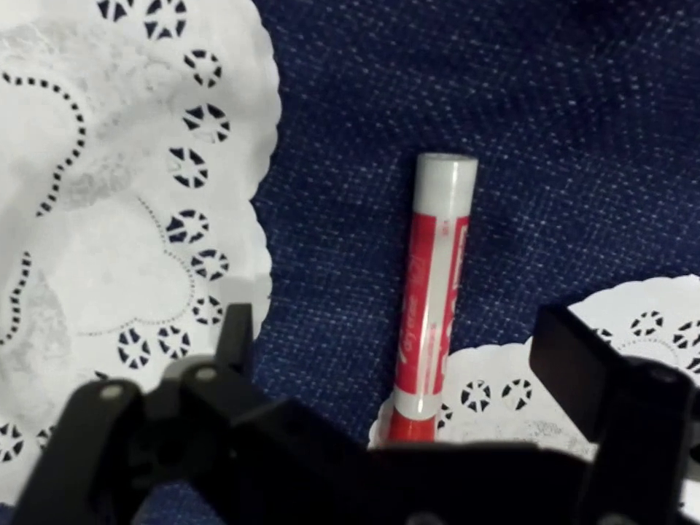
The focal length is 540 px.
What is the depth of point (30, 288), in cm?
17.7
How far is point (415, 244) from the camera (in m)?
0.169
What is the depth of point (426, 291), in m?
0.170
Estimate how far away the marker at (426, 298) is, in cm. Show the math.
Actual span ≈ 1.6 cm
Endpoints: (404, 296), (455, 301)
Apparent span = √((455 − 404)² + (301 − 296)²) = 51 px
Depth = focal length × actual span ÷ apparent span = 540 × 1.6 ÷ 51 = 16.9 cm
